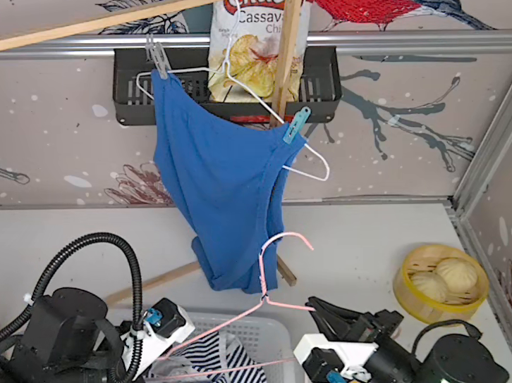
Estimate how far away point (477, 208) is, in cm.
125.2
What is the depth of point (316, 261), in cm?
112.5
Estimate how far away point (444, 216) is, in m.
1.23
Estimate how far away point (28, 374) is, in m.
0.49
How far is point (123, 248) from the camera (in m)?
0.52
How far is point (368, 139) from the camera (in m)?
1.18
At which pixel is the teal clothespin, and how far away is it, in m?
(297, 122), 0.708 m
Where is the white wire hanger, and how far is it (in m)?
(226, 65), 0.915 m
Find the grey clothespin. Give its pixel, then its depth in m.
(163, 67), 0.817 m
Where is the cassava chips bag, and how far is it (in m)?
(247, 36), 0.871 m
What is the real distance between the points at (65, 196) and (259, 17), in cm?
63.6
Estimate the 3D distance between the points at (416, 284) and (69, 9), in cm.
83.5
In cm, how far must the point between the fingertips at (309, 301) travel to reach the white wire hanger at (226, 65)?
47.7
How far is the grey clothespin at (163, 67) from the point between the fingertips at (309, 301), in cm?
43.6
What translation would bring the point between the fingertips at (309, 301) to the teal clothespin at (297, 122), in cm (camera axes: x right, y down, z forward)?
-0.8, -24.3, 4.1
